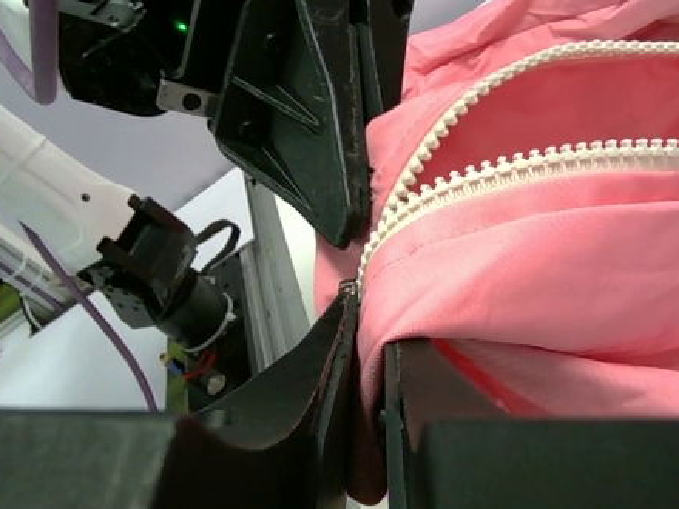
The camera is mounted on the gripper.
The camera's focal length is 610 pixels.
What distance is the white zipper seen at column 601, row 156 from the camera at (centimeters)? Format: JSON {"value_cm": 12.9}
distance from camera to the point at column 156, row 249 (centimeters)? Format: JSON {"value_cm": 50.6}
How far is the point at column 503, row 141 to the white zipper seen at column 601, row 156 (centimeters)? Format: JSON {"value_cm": 2.9}
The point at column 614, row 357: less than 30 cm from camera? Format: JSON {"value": true}
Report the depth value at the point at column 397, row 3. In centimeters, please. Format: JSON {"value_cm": 18.3}
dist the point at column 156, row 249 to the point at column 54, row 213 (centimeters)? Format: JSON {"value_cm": 7.8}
